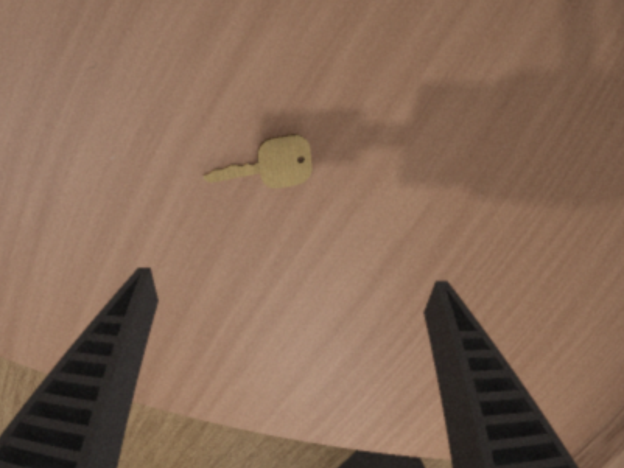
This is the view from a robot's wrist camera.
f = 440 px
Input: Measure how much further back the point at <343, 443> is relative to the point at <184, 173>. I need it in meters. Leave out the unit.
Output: 0.149
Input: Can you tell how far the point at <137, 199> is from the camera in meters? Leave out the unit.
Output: 0.215
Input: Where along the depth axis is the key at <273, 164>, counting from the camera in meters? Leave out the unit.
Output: 0.222
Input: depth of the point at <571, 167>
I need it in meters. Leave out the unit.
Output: 0.281
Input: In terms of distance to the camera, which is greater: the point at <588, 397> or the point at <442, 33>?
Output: point at <588, 397>
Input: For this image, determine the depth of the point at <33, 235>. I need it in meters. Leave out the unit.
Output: 0.206
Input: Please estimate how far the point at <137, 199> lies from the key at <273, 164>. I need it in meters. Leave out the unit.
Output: 0.073
